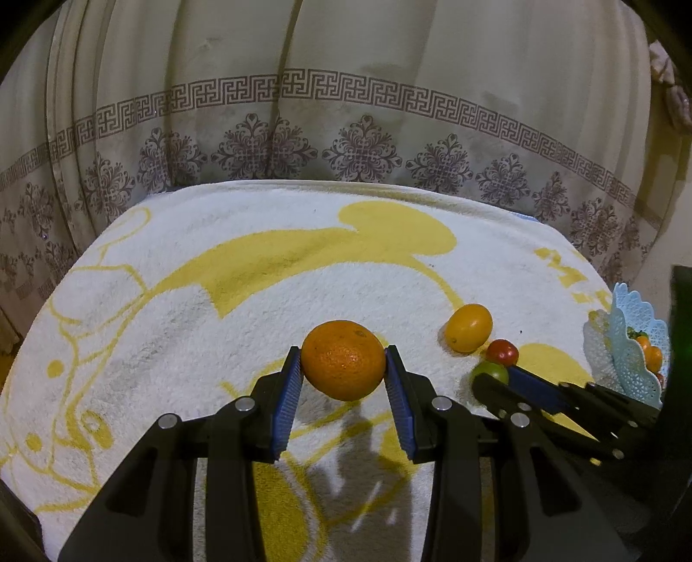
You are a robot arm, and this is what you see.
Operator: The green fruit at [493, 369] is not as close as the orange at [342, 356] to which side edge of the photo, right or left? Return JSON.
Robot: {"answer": "left"}
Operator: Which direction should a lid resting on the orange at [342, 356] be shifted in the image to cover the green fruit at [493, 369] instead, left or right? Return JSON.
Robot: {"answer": "right"}
